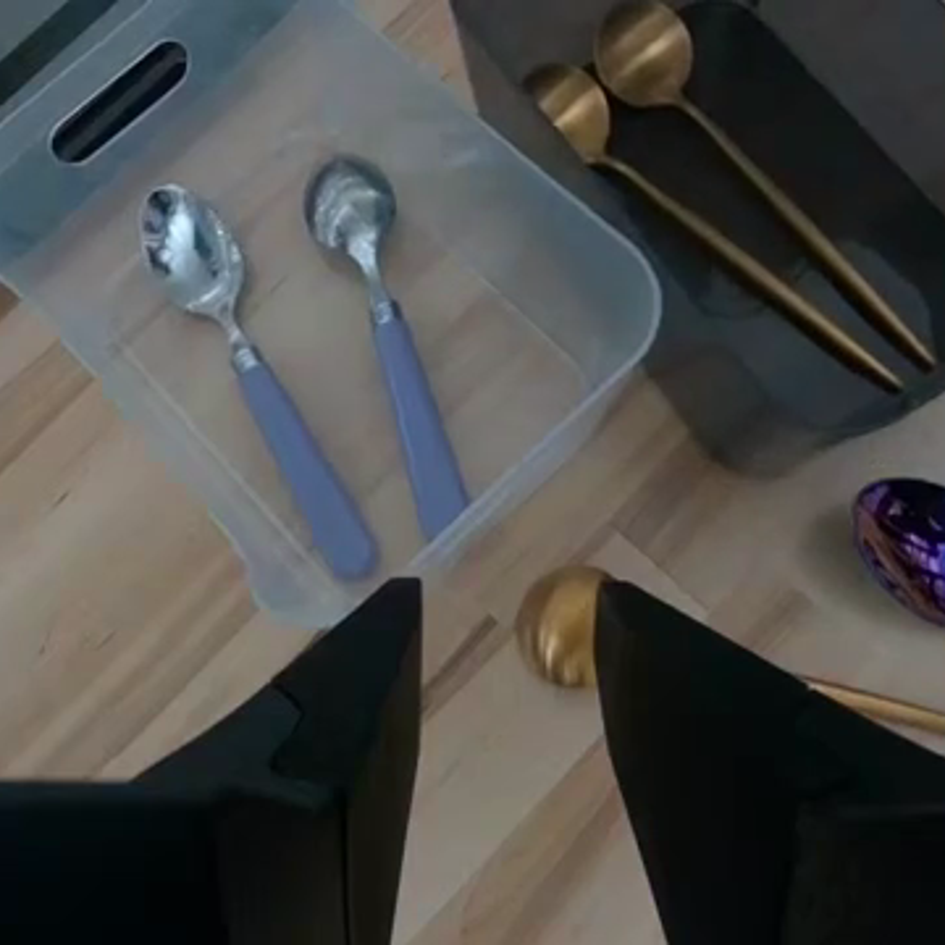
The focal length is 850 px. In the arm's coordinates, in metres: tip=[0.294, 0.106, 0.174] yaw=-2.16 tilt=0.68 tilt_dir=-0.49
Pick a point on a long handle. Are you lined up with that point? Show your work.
Long handle: at (820, 329)
Spot straight below the gripper: (524, 715)
Error right in the picture ≈ 0.109 m
Error up in the picture ≈ 0.130 m
Picture right, in the arm's axes = (cos(yaw), sin(yaw)) = (cos(-2.16), sin(-2.16)) = (-0.556, -0.831)
Picture up, in the arm's axes = (-sin(yaw), cos(yaw)) = (0.831, -0.556)
Move = error right · picture right + error up · picture up = 0.109 · (-0.556, -0.831) + 0.130 · (0.831, -0.556) = (0.047, -0.163) m
Target = tip + move = (0.294, 0.106) + (0.047, -0.163) = (0.341, -0.057) m
Length of the move = √(0.047² + (-0.163)²) = 0.170 m
Lined up (within 0.02 m)? 0.170 ≥ 0.02, so no
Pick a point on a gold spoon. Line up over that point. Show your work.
Gold spoon: at (644, 48)
Spot straight below the gripper: (524, 715)
Error right in the picture ≈ 0.053 m
Error up in the picture ≈ 0.239 m
Picture right, in the arm's axes = (cos(yaw), sin(yaw)) = (cos(-2.16), sin(-2.16)) = (-0.556, -0.831)
Picture up, in the arm's axes = (-sin(yaw), cos(yaw)) = (0.831, -0.556)
Move = error right · picture right + error up · picture up = 0.053 · (-0.556, -0.831) + 0.239 · (0.831, -0.556) = (0.169, -0.177) m
Target = tip + move = (0.294, 0.106) + (0.169, -0.177) = (0.463, -0.071) m
Length of the move = √(0.169² + (-0.177)²) = 0.245 m
Lined up before moving (within 0.02 m)? 0.245 ≥ 0.02, so no
